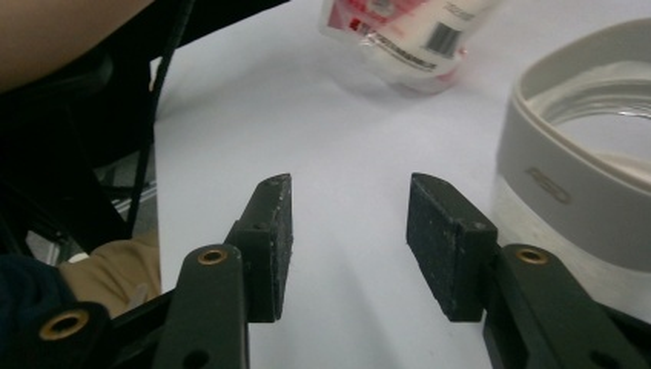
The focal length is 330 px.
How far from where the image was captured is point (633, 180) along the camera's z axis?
0.087 meters

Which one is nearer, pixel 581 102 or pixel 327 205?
pixel 581 102

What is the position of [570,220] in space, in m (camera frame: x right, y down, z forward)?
(0.081, 0.012, 0.110)

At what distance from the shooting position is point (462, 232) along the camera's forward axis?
2.88 inches

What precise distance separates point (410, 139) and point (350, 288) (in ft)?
0.409

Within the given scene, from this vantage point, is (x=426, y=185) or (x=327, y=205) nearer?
(x=426, y=185)

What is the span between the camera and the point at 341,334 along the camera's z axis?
0.179m

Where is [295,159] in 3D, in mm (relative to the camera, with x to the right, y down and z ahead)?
(-24, -21, 277)

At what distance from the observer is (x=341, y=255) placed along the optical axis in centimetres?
20.9

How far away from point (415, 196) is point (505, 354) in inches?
1.84

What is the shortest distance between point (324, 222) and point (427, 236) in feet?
0.465

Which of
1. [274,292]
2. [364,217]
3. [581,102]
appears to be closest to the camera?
[274,292]

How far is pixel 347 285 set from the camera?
0.641 feet

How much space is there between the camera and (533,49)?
285mm

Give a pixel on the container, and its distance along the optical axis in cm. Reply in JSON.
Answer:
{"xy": [584, 191], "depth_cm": 9.9}

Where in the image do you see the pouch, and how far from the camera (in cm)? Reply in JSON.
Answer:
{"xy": [407, 36], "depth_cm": 24.0}

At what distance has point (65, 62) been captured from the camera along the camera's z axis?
0.300 m

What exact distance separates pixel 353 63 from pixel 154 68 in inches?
11.63

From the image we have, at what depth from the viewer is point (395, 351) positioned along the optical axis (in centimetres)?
16.6
